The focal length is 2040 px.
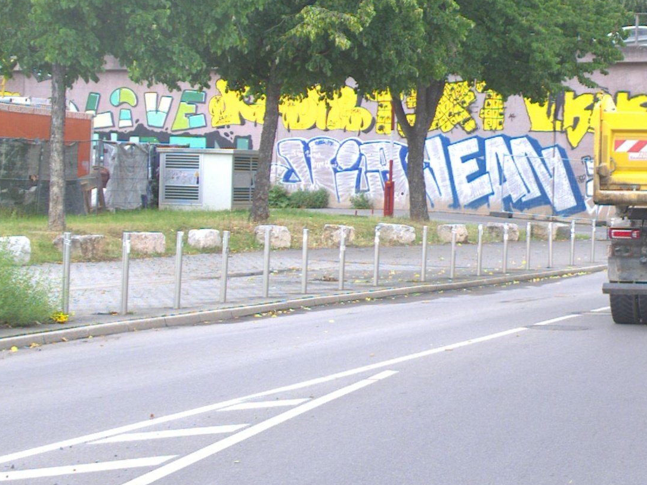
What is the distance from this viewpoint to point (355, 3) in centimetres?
4165

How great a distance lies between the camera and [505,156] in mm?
65679

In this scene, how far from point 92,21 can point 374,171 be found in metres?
32.8

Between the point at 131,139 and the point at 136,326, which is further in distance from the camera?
the point at 131,139

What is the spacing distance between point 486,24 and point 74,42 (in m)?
12.2

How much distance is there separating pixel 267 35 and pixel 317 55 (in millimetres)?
1294

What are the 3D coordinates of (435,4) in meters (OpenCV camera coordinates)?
(2.38, -5.06, 43.52)

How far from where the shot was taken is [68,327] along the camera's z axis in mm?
20537

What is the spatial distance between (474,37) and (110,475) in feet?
111

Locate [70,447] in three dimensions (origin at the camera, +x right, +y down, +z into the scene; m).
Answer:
(-1.49, 1.20, 12.06)

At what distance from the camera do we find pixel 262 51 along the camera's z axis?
42398 millimetres

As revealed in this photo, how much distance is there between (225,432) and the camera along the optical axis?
42.8ft

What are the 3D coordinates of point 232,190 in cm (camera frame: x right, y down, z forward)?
(-235, -132, 5283)

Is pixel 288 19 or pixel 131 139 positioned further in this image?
pixel 131 139

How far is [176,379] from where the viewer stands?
1661 centimetres

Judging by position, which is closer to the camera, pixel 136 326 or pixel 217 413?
pixel 217 413

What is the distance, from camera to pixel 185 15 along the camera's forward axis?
3460 centimetres

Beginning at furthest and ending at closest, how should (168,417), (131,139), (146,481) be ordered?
(131,139) > (168,417) > (146,481)

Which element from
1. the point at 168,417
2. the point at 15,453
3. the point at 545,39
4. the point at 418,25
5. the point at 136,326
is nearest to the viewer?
the point at 15,453

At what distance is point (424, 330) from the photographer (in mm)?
23070

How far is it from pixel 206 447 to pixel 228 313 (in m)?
11.6

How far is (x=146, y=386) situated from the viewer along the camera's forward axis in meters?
16.0

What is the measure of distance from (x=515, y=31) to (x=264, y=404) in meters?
35.3
